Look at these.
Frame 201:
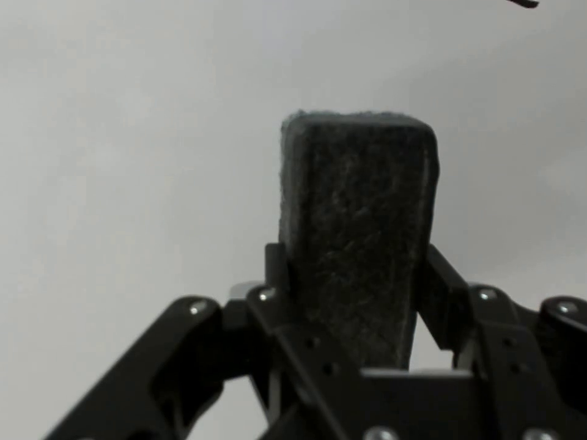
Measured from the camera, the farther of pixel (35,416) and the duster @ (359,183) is pixel (35,416).
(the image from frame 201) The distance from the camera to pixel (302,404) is 85 mm.
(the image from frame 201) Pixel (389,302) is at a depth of 159 mm.
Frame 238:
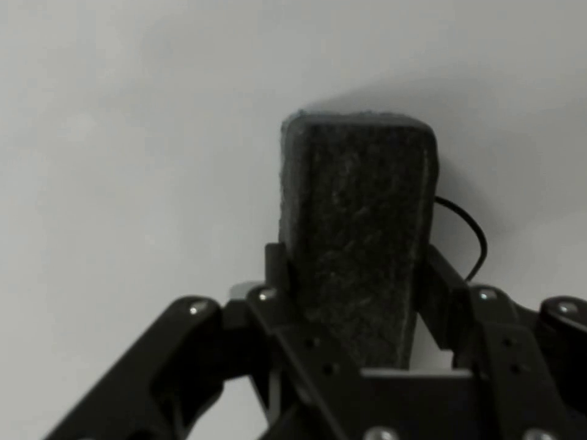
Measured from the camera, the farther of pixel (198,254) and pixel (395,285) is pixel (198,254).
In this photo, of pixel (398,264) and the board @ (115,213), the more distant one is the board @ (115,213).
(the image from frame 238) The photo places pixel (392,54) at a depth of 176 mm.
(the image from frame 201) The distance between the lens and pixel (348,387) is 82 mm.
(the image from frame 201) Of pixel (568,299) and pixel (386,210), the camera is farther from pixel (386,210).
